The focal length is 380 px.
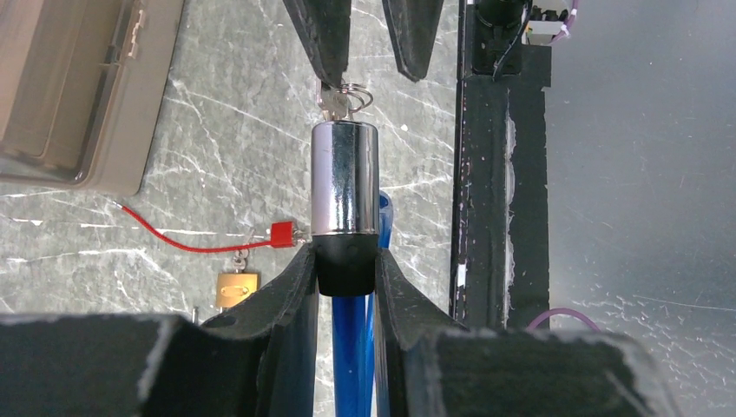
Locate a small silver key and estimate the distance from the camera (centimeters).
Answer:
[334,105], 13.5 centimeters

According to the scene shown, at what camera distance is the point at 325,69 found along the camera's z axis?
0.422 feet

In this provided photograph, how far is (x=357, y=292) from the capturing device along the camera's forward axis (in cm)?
12.6

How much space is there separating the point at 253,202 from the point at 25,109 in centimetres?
26.3

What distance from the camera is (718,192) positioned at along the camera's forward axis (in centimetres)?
49.5

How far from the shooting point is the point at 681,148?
509 mm

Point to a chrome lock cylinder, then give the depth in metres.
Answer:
(345,179), 0.124 metres

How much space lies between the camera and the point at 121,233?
0.55 meters

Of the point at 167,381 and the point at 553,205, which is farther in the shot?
the point at 553,205

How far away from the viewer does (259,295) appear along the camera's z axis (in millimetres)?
93

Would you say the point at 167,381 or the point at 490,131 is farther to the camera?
the point at 490,131

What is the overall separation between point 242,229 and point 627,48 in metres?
0.62

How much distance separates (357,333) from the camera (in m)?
0.14

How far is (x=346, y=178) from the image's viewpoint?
4.90 inches

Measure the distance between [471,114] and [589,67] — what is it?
0.19 m

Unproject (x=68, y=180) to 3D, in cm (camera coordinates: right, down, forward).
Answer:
(-35.5, -3.6, 43.9)

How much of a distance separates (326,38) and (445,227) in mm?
414

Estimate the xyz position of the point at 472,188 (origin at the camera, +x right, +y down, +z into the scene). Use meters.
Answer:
(0.146, -0.032, 0.520)

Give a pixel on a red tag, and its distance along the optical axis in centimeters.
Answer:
(281,234), 50.9 centimeters

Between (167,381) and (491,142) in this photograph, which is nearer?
(167,381)
